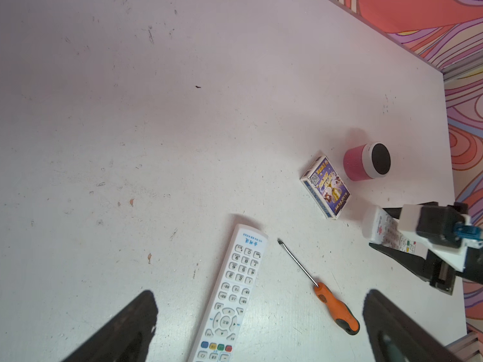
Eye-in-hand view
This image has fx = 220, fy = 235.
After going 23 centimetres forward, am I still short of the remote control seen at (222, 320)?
Nope.
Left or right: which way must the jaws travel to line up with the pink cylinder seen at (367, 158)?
For the pink cylinder seen at (367, 158), it's right.
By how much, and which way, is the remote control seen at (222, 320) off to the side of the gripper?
About 1.7 inches left.
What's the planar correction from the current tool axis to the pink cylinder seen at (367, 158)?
You'd move 7.6 inches right and 1.8 inches down.
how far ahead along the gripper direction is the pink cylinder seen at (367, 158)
Roughly 11.2 inches ahead of the tips.
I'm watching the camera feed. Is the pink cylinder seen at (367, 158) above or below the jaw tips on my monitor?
The pink cylinder seen at (367, 158) appears above the jaw tips in the image.
